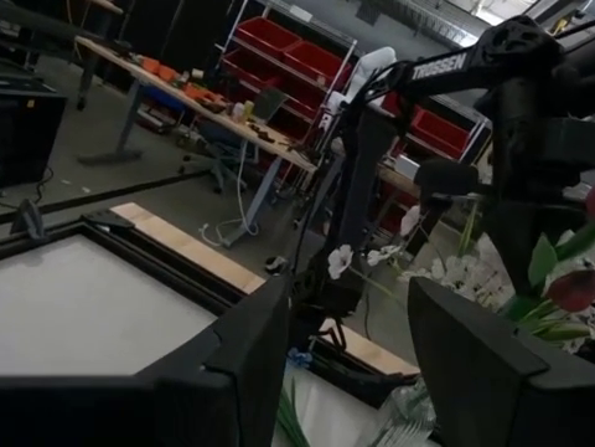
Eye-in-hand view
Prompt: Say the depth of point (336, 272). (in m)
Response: 0.544 m

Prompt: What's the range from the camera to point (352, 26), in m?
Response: 4.477 m

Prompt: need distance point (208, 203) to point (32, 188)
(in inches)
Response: 50.4 in

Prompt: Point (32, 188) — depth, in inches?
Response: 92.1 in

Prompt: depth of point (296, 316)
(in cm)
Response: 58.3 cm

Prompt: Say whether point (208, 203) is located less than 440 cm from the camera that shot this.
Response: Yep

